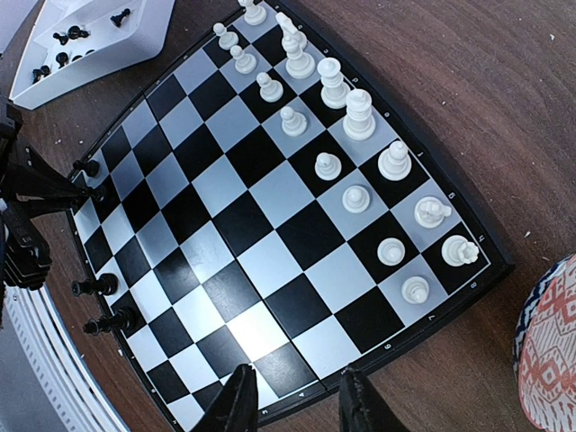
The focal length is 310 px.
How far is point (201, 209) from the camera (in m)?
0.20
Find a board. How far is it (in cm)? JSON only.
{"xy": [243, 261], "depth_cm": 19.2}
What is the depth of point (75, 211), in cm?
23.9
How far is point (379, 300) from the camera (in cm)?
17.0
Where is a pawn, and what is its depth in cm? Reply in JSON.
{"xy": [294, 123], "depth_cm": 18.1}
